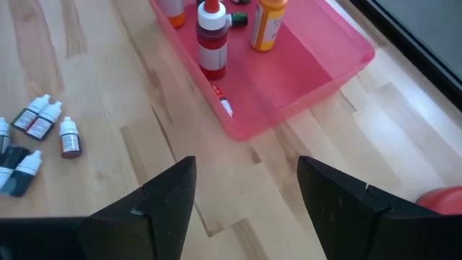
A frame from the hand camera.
(1) On screen, must the orange bottle at pixel (267,24) move down or up to reach the red tray at pixel (276,80)?
Solution: Down.
(2) Would the orange bottle at pixel (267,24) be to the right of the fingers in this picture? (yes/no)
Solution: Yes.
(3) Would moving right or moving left take the gripper toward the red tray at pixel (276,80)?
Solution: Right.
